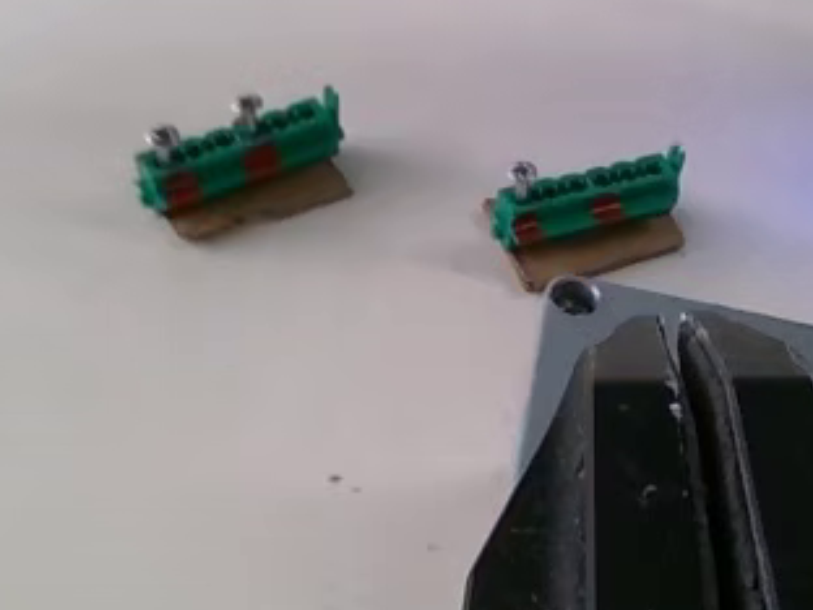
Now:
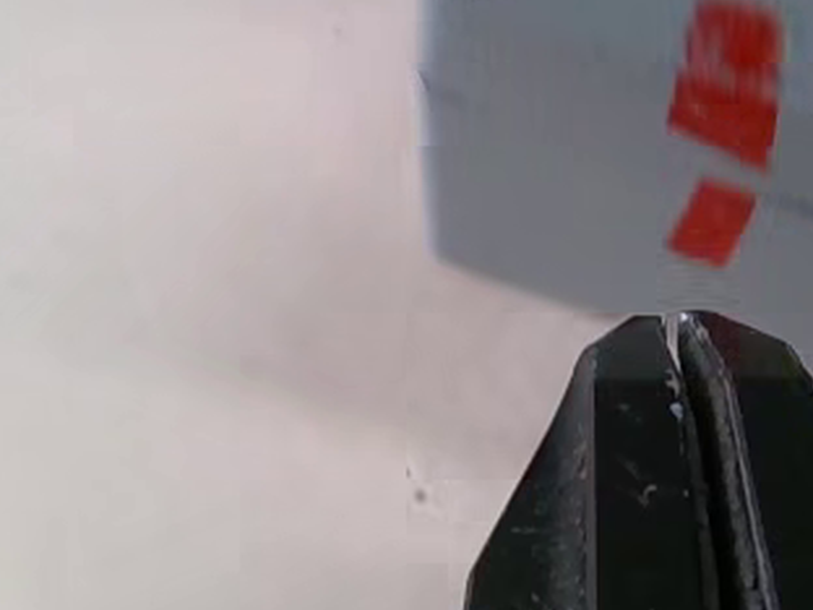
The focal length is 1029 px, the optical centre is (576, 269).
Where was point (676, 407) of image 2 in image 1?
on the gripper
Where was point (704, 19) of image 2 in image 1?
out of view
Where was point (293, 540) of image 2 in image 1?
out of view
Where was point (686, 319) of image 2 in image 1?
on the gripper
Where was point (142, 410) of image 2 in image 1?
out of view
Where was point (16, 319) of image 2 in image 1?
out of view
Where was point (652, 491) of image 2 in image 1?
on the gripper
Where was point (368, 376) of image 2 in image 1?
out of view
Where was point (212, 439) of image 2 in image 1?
out of view
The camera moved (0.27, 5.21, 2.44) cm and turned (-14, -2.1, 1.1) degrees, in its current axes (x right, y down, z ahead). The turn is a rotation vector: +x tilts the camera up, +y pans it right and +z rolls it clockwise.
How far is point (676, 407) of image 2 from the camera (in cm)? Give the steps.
Match in image 1: it moves with the camera, so can't triangulate
Estimated depth ≈ 7.6 cm
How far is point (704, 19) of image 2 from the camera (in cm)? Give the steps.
Match in image 1: out of view, so can't triangulate
Estimated depth ≈ 10.9 cm
